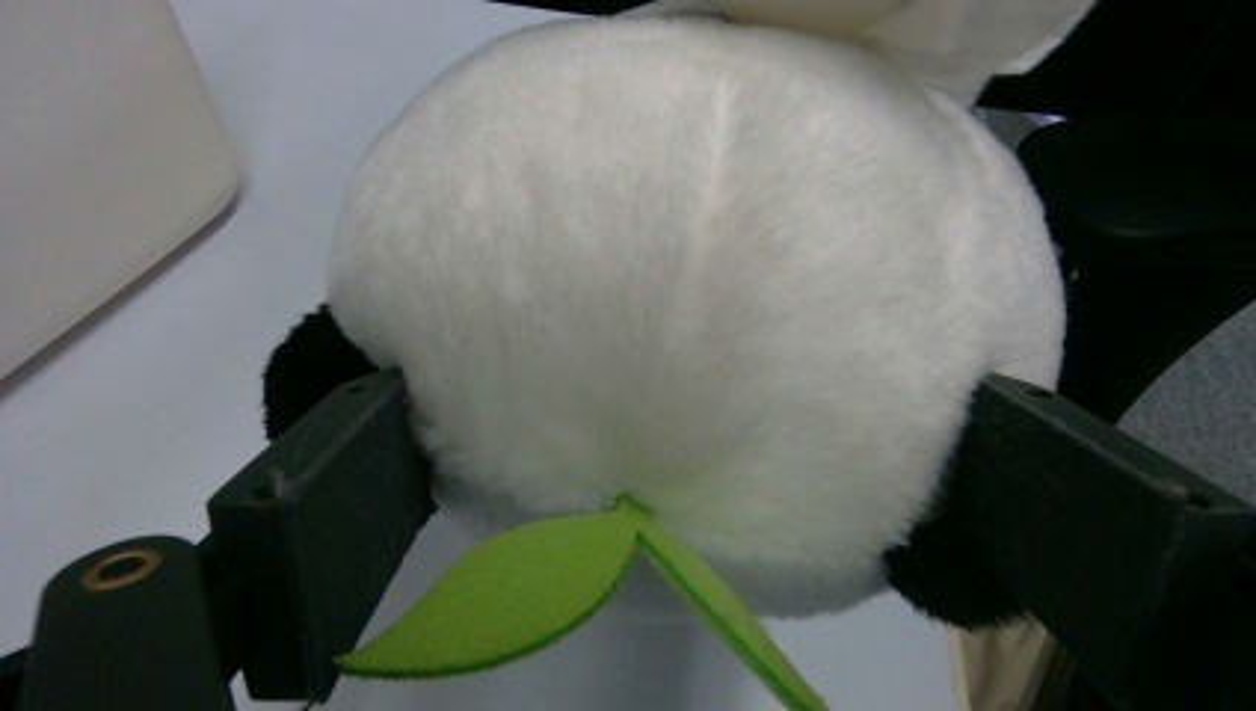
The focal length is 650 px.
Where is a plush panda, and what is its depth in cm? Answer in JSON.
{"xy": [694, 274], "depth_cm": 7.4}
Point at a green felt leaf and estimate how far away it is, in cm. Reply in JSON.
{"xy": [534, 582], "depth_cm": 7.0}
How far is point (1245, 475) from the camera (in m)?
1.065
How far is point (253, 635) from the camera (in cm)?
6.5
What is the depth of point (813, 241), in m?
0.075
